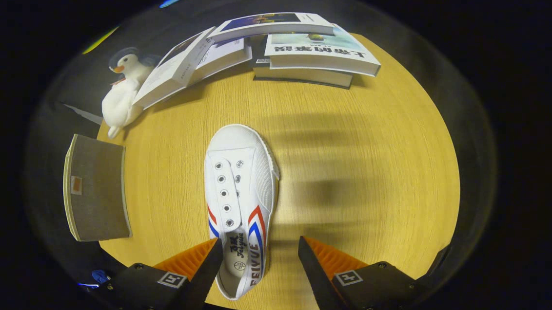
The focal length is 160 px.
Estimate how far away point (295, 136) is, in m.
0.22
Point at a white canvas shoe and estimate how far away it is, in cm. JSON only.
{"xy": [242, 175], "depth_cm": 17.4}
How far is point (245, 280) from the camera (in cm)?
14.3
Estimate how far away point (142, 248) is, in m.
0.27
